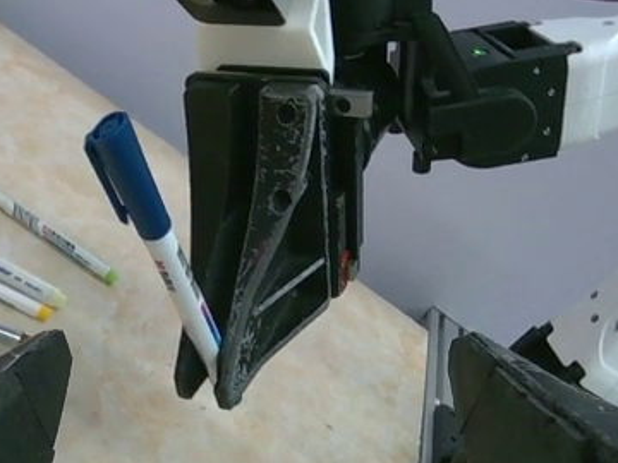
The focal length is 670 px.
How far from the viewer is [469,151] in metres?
0.349

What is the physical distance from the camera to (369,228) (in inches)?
32.74

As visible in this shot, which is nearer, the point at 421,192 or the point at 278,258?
the point at 278,258

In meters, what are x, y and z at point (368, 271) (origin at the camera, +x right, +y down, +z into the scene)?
(0.073, 0.051, 0.850)

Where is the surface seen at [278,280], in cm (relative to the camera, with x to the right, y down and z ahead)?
(-1.3, 2.0, 27.5)

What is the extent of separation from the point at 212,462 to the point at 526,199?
514mm

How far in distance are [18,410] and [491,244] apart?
2.456ft

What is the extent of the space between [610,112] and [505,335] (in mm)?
523

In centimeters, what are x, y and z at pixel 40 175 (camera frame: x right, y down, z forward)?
(-23.2, -4.8, 56.4)

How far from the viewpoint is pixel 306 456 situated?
1.578 feet

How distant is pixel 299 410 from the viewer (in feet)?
1.712

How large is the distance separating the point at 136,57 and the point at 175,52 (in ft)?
0.170

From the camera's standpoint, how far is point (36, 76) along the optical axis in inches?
28.21

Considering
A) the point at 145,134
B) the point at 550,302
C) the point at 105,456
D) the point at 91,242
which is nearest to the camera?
the point at 105,456

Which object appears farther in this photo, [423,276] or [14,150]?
[423,276]

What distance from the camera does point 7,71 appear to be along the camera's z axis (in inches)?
27.07

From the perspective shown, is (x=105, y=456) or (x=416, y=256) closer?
(x=105, y=456)

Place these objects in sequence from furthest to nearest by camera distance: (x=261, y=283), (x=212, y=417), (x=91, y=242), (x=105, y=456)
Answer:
1. (x=91, y=242)
2. (x=212, y=417)
3. (x=105, y=456)
4. (x=261, y=283)

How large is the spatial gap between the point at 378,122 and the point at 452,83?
4.0 cm

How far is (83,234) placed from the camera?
535mm

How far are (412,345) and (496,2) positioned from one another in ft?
1.231

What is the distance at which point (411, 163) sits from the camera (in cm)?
79.8

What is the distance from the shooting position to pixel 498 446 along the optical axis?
0.387 ft
